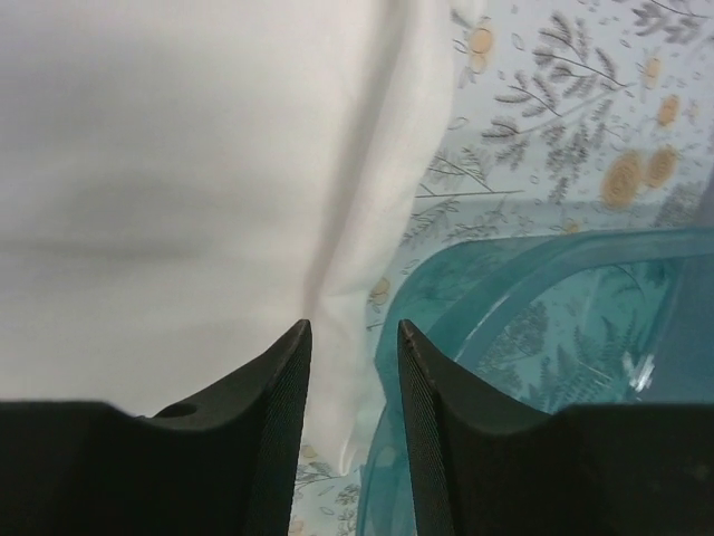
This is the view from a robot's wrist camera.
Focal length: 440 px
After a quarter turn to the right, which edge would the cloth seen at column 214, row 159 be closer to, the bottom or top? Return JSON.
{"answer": "top"}
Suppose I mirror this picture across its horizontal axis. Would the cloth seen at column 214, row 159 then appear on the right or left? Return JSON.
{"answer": "left"}
